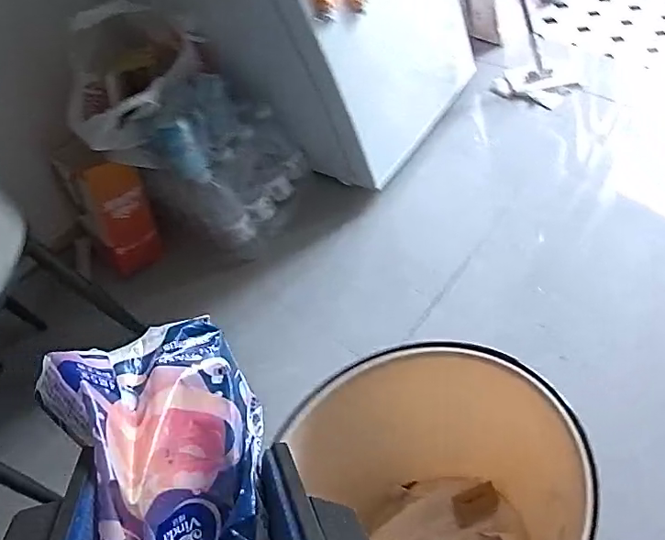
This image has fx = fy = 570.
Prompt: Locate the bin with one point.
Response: (438, 410)

